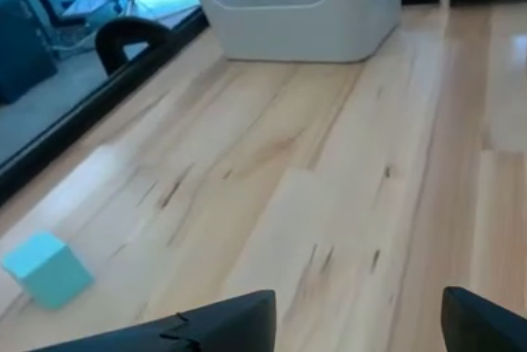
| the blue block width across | 1.6in |
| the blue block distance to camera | 9.7in |
